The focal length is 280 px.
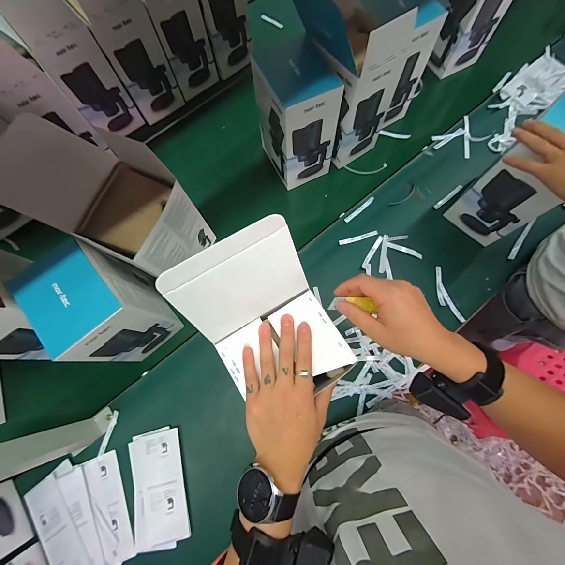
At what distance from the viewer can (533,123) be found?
0.43m

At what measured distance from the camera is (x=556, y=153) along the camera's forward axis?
14.83 inches

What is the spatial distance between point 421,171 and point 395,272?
271 mm

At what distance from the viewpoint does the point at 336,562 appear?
262 millimetres

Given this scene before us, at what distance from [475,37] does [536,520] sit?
3.086 feet

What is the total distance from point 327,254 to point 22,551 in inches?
30.68

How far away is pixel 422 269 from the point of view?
2.023 feet

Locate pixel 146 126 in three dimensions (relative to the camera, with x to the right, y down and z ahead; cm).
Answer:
(-36.2, -41.5, 74.8)

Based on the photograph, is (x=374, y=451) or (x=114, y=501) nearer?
(x=374, y=451)

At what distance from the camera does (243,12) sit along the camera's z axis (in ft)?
2.22

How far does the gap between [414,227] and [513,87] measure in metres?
0.49

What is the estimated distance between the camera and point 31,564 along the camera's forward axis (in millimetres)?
483

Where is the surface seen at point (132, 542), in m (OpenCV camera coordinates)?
(-0.272, 0.471, 0.508)

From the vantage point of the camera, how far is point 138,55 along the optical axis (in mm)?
609

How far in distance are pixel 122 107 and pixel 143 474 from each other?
817mm

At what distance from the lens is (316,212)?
0.82m

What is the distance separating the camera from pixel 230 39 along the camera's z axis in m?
0.70

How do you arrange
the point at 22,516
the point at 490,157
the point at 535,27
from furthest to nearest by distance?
the point at 535,27, the point at 490,157, the point at 22,516

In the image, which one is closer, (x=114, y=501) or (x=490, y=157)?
(x=114, y=501)

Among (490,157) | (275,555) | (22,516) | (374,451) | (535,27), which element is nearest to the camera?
(275,555)

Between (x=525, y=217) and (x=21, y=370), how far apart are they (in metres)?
1.09

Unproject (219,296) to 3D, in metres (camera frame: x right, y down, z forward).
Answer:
(-0.073, 0.016, 0.325)
